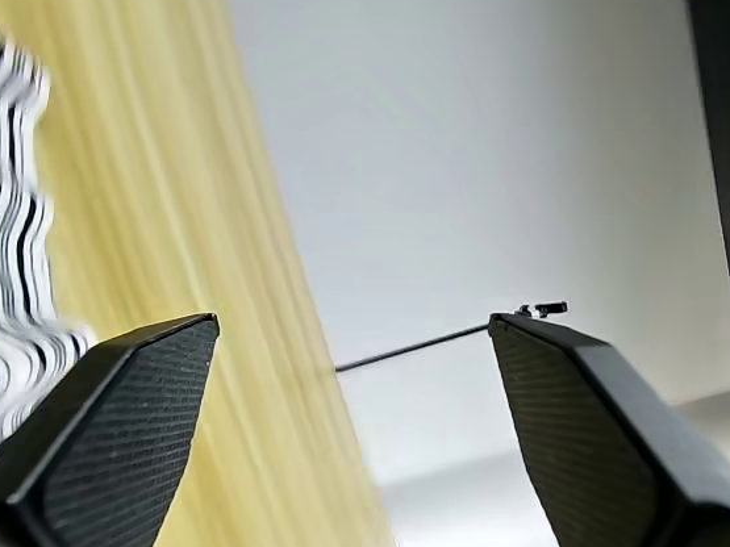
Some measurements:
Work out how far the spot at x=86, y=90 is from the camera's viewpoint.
11.2in

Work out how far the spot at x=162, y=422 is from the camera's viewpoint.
2.9in

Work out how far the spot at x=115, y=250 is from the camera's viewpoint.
10.1in

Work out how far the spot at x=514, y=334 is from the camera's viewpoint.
3.5in

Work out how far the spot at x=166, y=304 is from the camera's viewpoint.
11.6in

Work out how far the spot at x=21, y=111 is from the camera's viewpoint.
8.5in

